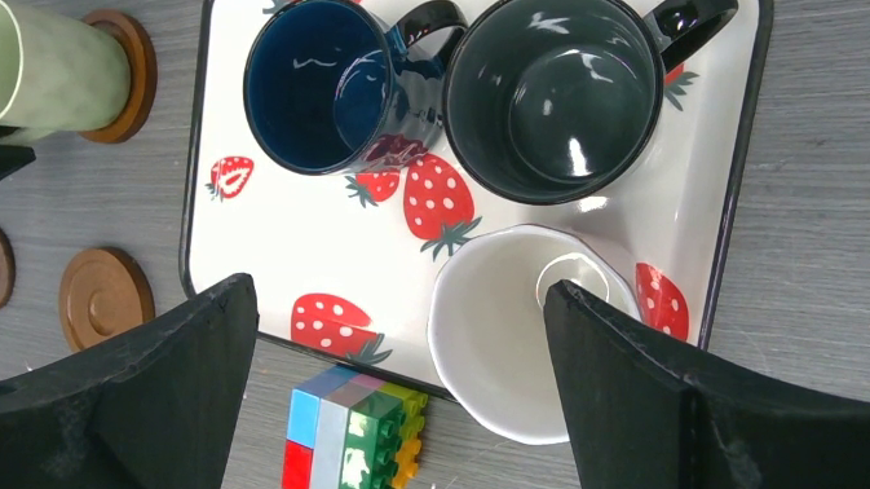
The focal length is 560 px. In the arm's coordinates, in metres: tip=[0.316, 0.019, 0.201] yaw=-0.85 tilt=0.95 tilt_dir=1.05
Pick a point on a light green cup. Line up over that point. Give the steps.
Light green cup: at (39, 66)
Going straight down, the gripper lands at: (492, 266)
Gap right in the image ≈ -0.320 m
Gap up in the image ≈ 0.125 m
Image right, in the arm's axes = (cos(yaw), sin(yaw)) = (cos(-0.85), sin(-0.85)) = (0.660, -0.751)
Image up, in the arm's axes = (-sin(yaw), cos(yaw)) = (0.751, 0.660)
Move = gap right · image right + gap up · image up = -0.320 · (0.660, -0.751) + 0.125 · (0.751, 0.660) = (-0.117, 0.323) m
New position = tip + move = (0.316, 0.019) + (-0.117, 0.323) = (0.199, 0.342) m
Distance to move = √((-0.117)² + 0.323²) = 0.344 m
Already lined up (within 0.02 m)? 0.344 ≥ 0.02, so no
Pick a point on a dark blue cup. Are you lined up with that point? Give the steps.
Dark blue cup: at (343, 84)
Going straight down, the gripper lands at: (492, 266)
Gap right in the image ≈ -0.119 m
Gap up in the image ≈ 0.105 m
Image right, in the arm's axes = (cos(yaw), sin(yaw)) = (cos(-0.85), sin(-0.85)) = (0.660, -0.751)
Image up, in the arm's axes = (-sin(yaw), cos(yaw)) = (0.751, 0.660)
Move = gap right · image right + gap up · image up = -0.119 · (0.660, -0.751) + 0.105 · (0.751, 0.660) = (0.000, 0.159) m
New position = tip + move = (0.316, 0.019) + (0.000, 0.159) = (0.316, 0.178) m
Distance to move = √(0.000² + 0.159²) = 0.159 m
Lined up (within 0.02 m)? 0.159 ≥ 0.02, so no
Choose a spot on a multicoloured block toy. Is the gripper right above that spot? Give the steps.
Multicoloured block toy: at (354, 414)
Going straight down, the gripper lands at: (492, 266)
Gap right in the image ≈ -0.092 m
Gap up in the image ≈ -0.088 m
Image right, in the arm's axes = (cos(yaw), sin(yaw)) = (cos(-0.85), sin(-0.85)) = (0.660, -0.751)
Image up, in the arm's axes = (-sin(yaw), cos(yaw)) = (0.751, 0.660)
Move = gap right · image right + gap up · image up = -0.092 · (0.660, -0.751) + (-0.088) · (0.751, 0.660) = (-0.127, 0.011) m
New position = tip + move = (0.316, 0.019) + (-0.127, 0.011) = (0.189, 0.030) m
Distance to move = √((-0.127)² + 0.011²) = 0.127 m
Lined up (within 0.02 m)? 0.127 ≥ 0.02, so no
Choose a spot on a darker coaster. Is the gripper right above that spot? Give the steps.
Darker coaster: at (110, 21)
Going straight down, the gripper lands at: (492, 266)
Gap right in the image ≈ -0.344 m
Gap up in the image ≈ 0.184 m
Image right, in the arm's axes = (cos(yaw), sin(yaw)) = (cos(-0.85), sin(-0.85)) = (0.660, -0.751)
Image up, in the arm's axes = (-sin(yaw), cos(yaw)) = (0.751, 0.660)
Move = gap right · image right + gap up · image up = -0.344 · (0.660, -0.751) + 0.184 · (0.751, 0.660) = (-0.089, 0.380) m
New position = tip + move = (0.316, 0.019) + (-0.089, 0.380) = (0.227, 0.399) m
Distance to move = √((-0.089)² + 0.380²) = 0.390 m
Lined up (within 0.02 m)? 0.390 ≥ 0.02, so no
